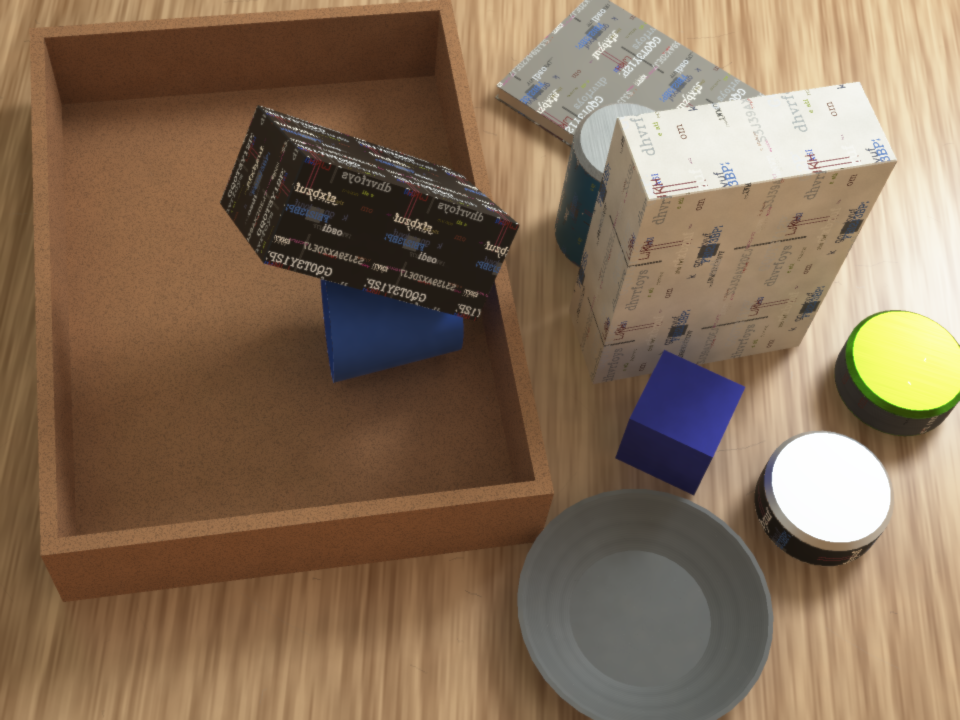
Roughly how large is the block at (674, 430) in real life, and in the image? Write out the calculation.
Physical span ≈ 7.9 cm
Opposite edges: (653, 475), (703, 368)
Span in pixels = sqrt((703 - 653)^2 + (475 - 368)^2) = 118 px
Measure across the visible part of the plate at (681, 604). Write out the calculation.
Physical span ≈ 15.8 cm
Opposite edges: (518, 604), (771, 604)
Span in pixels = 771 - 518 = 253 px
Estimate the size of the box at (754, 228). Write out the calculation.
Physical span ≈ 18.4 cm
Opposite edges: (583, 254), (870, 211)
Span in pixels = sqrt((870 - 583)^2 + (254 - 211)^2) = 290 px
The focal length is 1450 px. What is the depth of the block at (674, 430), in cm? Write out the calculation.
Depth = focal length * physical span / span in pixels = 1450 * 7.9 / 118 = 97.1 cm
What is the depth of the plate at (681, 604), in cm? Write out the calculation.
Depth = focal length * physical span / span in pixels = 1450 * 15.8 / 253 = 90.6 cm
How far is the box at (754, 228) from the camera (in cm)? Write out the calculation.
Depth = focal length * physical span / span in pixels = 1450 * 18.4 / 290 = 92.0 cm
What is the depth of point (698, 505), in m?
0.931
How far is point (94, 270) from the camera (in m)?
1.007
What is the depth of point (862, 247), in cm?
107.3
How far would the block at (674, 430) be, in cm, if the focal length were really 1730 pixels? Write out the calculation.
Depth = focal length * physical span / span in pixels = 1730 * 7.9 / 118 = 115.8 cm
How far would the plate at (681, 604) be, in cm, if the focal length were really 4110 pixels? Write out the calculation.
Depth = focal length * physical span / span in pixels = 4110 * 15.8 / 253 = 256.7 cm
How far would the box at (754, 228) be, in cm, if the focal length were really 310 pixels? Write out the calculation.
Depth = focal length * physical span / span in pixels = 310 * 18.4 / 290 = 19.7 cm
